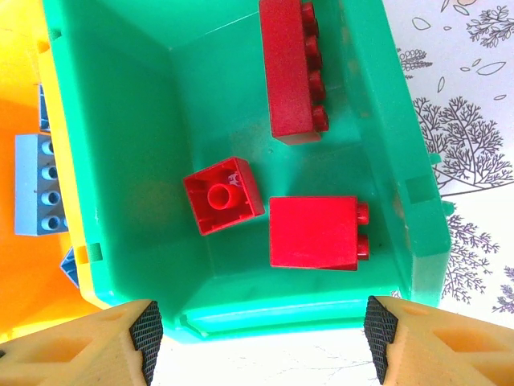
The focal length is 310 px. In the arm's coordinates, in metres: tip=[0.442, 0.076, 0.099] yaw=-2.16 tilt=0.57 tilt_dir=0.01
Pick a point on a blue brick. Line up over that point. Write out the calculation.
Blue brick: at (40, 212)
Spot straight below the gripper: (299, 274)
Gap right in the image ~ -0.163 m
Gap up in the image ~ 0.027 m
Image right, in the arm's axes = (cos(yaw), sin(yaw)) = (cos(-2.16), sin(-2.16)) = (-0.556, -0.831)
Image up, in the arm's axes = (-sin(yaw), cos(yaw)) = (0.831, -0.556)
Move = gap right * image right + gap up * image up = -0.163 * (-0.556, -0.831) + 0.027 * (0.831, -0.556) = (0.113, 0.120) m
Target = tip + move = (0.442, 0.076) + (0.113, 0.120) = (0.555, 0.196) m
Distance to move = sqrt(0.113**2 + 0.120**2) = 0.165 m
Already lined up (within 0.02 m)? 0.165 >= 0.02, so no
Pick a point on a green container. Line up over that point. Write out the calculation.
Green container: at (163, 84)
Spot straight below the gripper: (299, 274)
Gap right in the image ~ -0.080 m
Gap up in the image ~ 0.099 m
Image right, in the arm's axes = (cos(yaw), sin(yaw)) = (cos(-2.16), sin(-2.16)) = (-0.556, -0.831)
Image up, in the arm's axes = (-sin(yaw), cos(yaw)) = (0.831, -0.556)
Move = gap right * image right + gap up * image up = -0.080 * (-0.556, -0.831) + 0.099 * (0.831, -0.556) = (0.127, 0.011) m
Target = tip + move = (0.442, 0.076) + (0.127, 0.011) = (0.569, 0.087) m
Distance to move = sqrt(0.127**2 + 0.011**2) = 0.127 m
Already lined up (within 0.02 m)? 0.127 >= 0.02, so no
